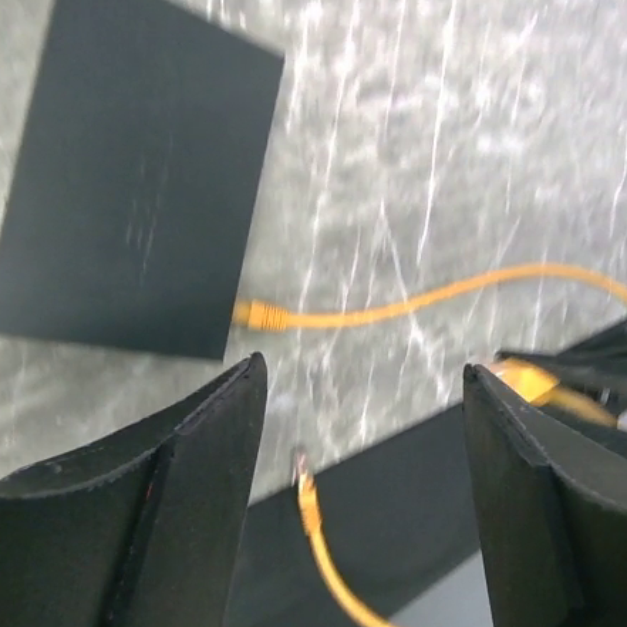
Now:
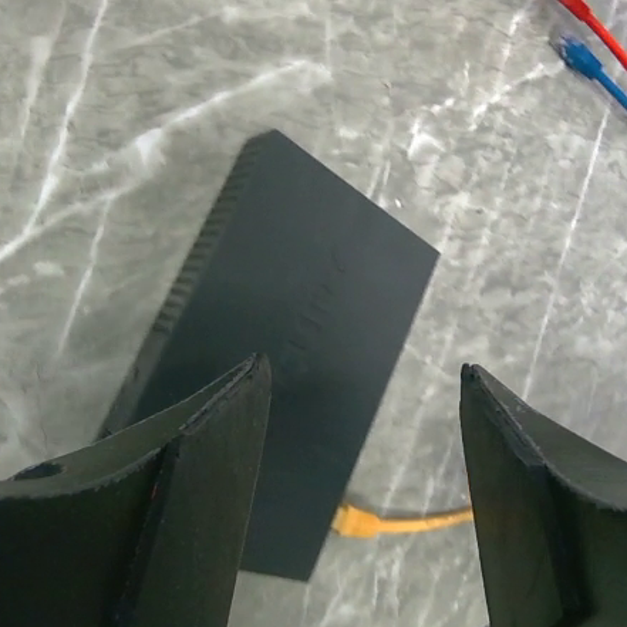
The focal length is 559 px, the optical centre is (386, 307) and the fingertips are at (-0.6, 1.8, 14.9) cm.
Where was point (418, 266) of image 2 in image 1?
[267, 78]
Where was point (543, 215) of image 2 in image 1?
[413, 18]
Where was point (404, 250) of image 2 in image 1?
[249, 65]
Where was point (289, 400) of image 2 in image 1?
[158, 200]
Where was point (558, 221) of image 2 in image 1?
[431, 22]
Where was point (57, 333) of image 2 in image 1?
out of view
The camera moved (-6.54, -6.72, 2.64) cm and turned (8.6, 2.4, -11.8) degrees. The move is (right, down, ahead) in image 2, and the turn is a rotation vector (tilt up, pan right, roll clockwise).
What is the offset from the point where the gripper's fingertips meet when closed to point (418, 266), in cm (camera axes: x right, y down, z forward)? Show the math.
Same point in image 1: (267, 78)
Lens distortion: small
Corrected for the turn = (267, 78) rotated by (-8.6, -2.4, 11.8) degrees = (288, 148)
Parallax in x = 288 - 418 = -130 px
Pixels from centre = 288 - 386 = -98 px
Depth = (focal length · move right - pixels from centre · move ahead) / parallax = (559 · (-6.54) - (-98) · 2.64) / (-130) = (-3655.86 - (-258.72)) / (-130) = -3397.14 / (-130) = 26.1 cm
Right of the camera = (x - centre x) · depth / focal length = (418 - 386) · 26.1 / 559 = 1.5 cm
Down from the camera = (y - centre y) · depth / focal length = (266 - 307) · 26.1 / 559 = -1.9 cm
From the fingertips = (right, down, depth) - fingertips = (1.5, -1.9, 26.1) - (-0.6, 1.8, 14.9) = (2.1, -3.7, 11.2) cm
Between the fingers? no
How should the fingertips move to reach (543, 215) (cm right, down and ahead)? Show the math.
Same point in image 1: (413, 18)
Lens distortion: small
Corrected for the turn = (413, 18) rotated by (-8.6, -2.4, 11.8) degrees = (435, 126)
Parallax in x = 435 - 543 = -108 px
Pixels from centre = 435 - 386 = 49 px
Depth = (focal length · move right - pixels from centre · move ahead) / parallax = (559 · (-6.54) - 49 · 2.64) / (-108) = (-3655.86 - 129.36) / (-108) = -3785.22 / (-108) = 35.0 cm
Right of the camera = (x - centre x) · depth / focal length = (543 - 386) · 35.0 / 559 = 9.8 cm
Down from the camera = (y - centre y) · depth / focal length = (215 - 307) · 35.0 / 559 = -5.8 cm
From the fingertips = (right, down, depth) - fingertips = (9.8, -5.8, 35.0) - (-0.6, 1.8, 14.9) = (10.4, -7.6, 20.1) cm
Between the fingers? no
